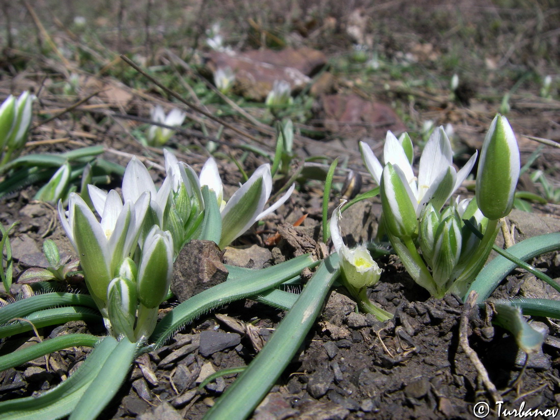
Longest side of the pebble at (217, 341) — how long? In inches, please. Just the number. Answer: 0.4
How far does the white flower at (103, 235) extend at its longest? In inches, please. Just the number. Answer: 1.1
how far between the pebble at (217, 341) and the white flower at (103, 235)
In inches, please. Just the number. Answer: 1.5
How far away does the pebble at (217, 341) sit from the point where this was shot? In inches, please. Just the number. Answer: 5.4
